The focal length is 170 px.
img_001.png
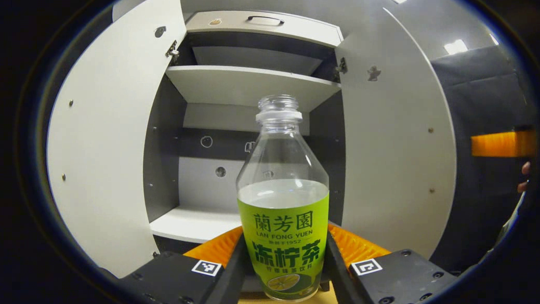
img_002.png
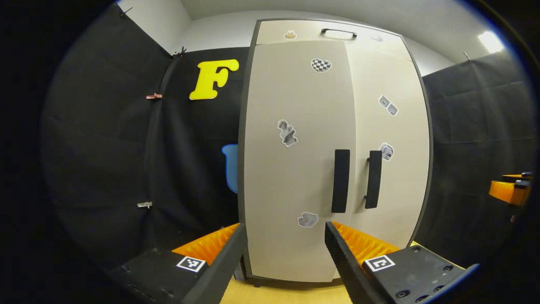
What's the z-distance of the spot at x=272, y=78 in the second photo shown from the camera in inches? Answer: The distance from the camera to the spot at x=272, y=78 in the second photo shown is 14.2 in.
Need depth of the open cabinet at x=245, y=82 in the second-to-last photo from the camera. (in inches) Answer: The open cabinet at x=245, y=82 in the second-to-last photo is at a depth of 17.3 in.
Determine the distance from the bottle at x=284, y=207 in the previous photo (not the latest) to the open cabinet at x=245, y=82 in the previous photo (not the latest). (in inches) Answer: Going straight from the bottle at x=284, y=207 in the previous photo (not the latest) to the open cabinet at x=245, y=82 in the previous photo (not the latest) covers 17.6 in.
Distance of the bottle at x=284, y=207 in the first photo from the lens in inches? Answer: The camera depth at the bottle at x=284, y=207 in the first photo is 3.3 in.
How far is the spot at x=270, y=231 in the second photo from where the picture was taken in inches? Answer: Along the camera's viewing axis, the spot at x=270, y=231 in the second photo is 13.9 in out.
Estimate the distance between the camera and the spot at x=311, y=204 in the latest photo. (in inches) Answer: The estimated depth of the spot at x=311, y=204 in the latest photo from the camera is 13.2 in.
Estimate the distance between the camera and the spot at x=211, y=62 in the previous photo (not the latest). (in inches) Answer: The spot at x=211, y=62 in the previous photo (not the latest) is at a depth of 21.6 in.
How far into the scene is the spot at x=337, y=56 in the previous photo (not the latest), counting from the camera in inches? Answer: The distance between the camera and the spot at x=337, y=56 in the previous photo (not the latest) comes out to 15.9 in.
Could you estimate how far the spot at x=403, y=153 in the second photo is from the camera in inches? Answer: Along the camera's viewing axis, the spot at x=403, y=153 in the second photo is 12.3 in out.
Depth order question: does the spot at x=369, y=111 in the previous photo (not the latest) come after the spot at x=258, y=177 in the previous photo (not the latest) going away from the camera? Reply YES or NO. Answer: YES
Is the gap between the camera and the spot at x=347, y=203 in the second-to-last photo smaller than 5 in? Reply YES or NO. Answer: NO
